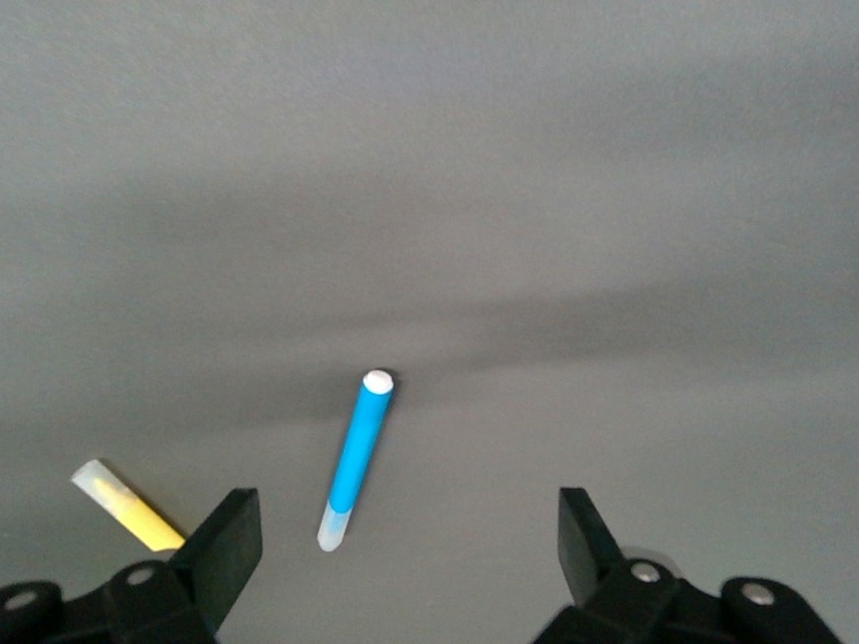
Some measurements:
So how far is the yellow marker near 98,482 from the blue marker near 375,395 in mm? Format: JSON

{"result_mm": 177}

